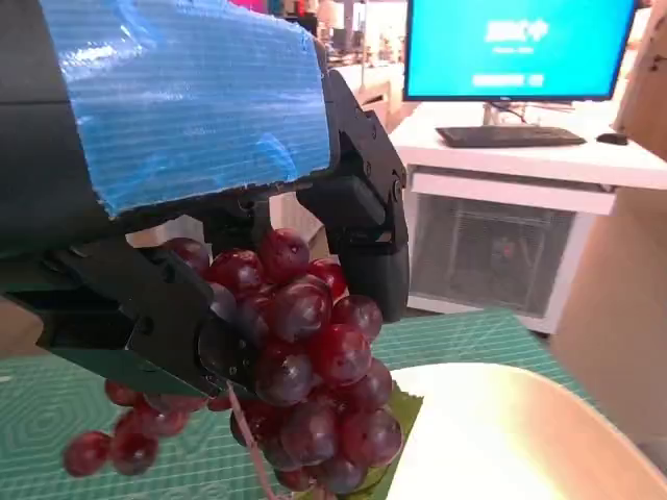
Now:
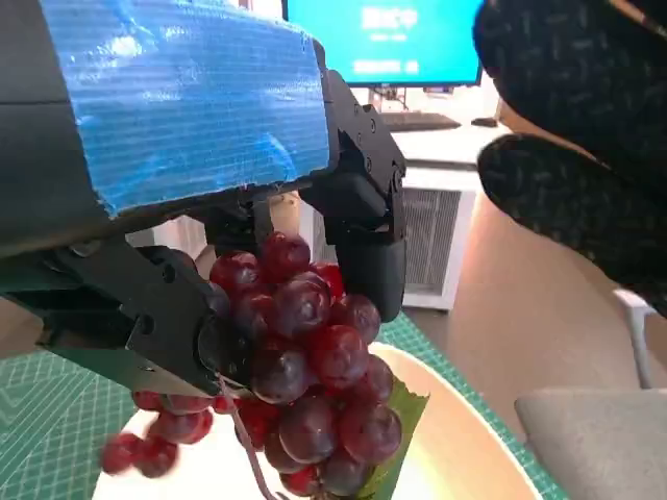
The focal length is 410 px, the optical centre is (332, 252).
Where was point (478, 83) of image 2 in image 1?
[610, 97]
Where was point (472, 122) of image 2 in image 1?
[598, 138]
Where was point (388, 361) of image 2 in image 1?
[533, 391]
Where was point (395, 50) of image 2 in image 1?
[520, 63]
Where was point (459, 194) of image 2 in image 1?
[573, 215]
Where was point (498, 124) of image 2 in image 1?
[629, 141]
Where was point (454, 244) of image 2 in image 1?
[563, 266]
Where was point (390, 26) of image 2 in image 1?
[517, 38]
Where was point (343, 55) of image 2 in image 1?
[460, 69]
